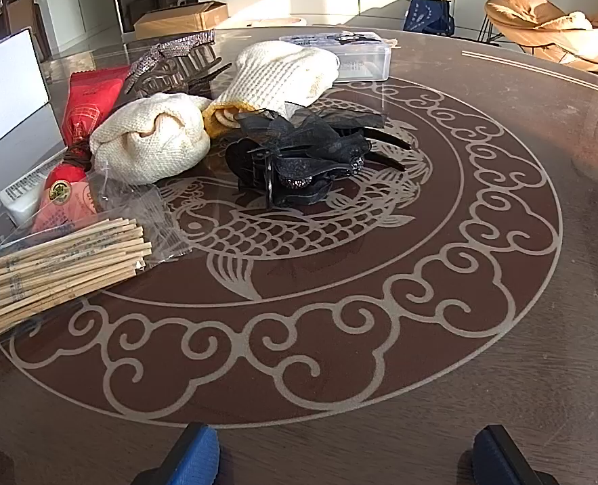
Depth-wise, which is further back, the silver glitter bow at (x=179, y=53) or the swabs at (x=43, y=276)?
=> silver glitter bow
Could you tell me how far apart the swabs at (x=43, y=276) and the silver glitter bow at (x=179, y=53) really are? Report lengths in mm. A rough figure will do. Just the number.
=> 194
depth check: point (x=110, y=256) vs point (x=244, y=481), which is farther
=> point (x=110, y=256)
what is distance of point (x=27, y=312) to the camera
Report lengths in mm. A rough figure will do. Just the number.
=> 146
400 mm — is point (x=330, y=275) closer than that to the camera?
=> Yes
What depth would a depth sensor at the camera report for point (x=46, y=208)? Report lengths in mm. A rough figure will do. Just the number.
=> 192
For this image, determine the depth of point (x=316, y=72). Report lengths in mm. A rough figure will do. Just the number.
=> 251
